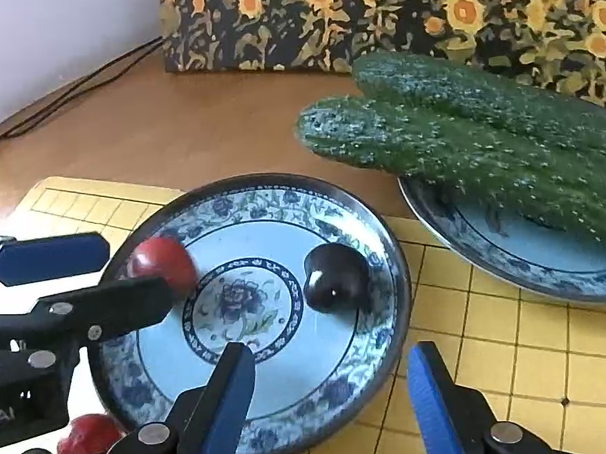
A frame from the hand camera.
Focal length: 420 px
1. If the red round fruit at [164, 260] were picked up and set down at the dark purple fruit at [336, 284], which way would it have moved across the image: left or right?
Right.
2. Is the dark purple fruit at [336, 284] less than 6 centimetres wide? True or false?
True.
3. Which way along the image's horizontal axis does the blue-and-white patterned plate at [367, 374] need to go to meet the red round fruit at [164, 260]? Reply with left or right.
Left.
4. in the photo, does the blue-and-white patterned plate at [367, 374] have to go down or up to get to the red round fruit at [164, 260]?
Up.
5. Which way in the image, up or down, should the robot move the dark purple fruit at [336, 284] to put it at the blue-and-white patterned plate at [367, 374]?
Down.
